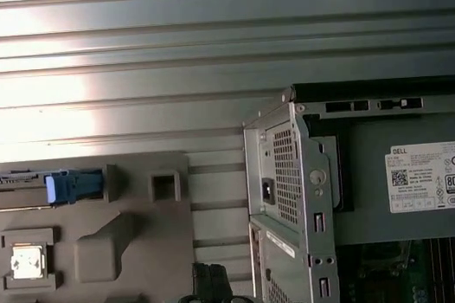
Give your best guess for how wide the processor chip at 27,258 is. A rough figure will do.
3 cm

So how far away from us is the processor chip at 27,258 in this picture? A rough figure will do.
35 cm

